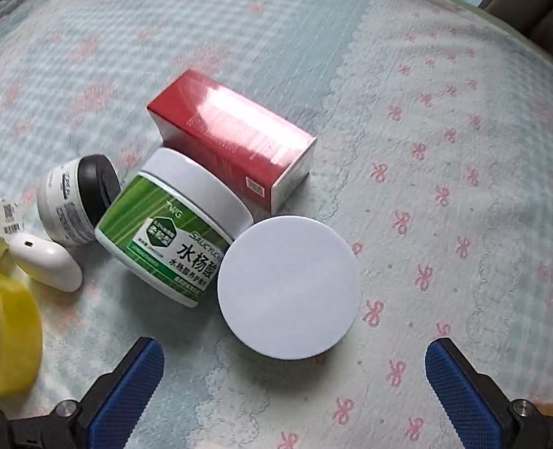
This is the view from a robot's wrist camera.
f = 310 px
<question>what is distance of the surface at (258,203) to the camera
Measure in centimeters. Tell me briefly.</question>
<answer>The surface at (258,203) sits 19.1 cm from the camera.</answer>
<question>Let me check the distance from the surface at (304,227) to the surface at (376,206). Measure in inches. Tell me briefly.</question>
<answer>The surface at (304,227) and the surface at (376,206) sit about 2.8 in from each other.</answer>
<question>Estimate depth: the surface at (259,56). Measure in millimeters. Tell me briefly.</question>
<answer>The surface at (259,56) sits 246 mm from the camera.</answer>
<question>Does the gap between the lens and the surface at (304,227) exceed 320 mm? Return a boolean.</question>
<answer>false</answer>
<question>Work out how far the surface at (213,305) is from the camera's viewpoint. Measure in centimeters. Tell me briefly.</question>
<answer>The distance from the camera to the surface at (213,305) is 17.6 cm.</answer>
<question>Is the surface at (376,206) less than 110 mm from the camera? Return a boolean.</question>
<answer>false</answer>
